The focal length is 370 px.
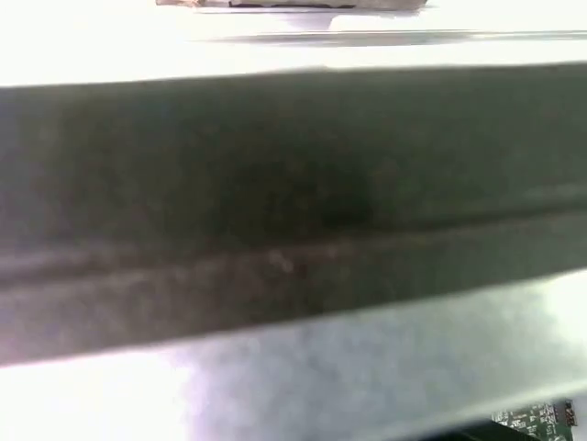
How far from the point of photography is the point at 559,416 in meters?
0.18

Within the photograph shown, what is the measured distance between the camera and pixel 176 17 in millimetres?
197

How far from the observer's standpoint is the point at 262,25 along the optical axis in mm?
204

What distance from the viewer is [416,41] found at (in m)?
0.22

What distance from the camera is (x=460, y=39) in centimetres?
22.0

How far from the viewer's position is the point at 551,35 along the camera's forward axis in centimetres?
22.9

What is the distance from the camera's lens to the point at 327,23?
0.21m
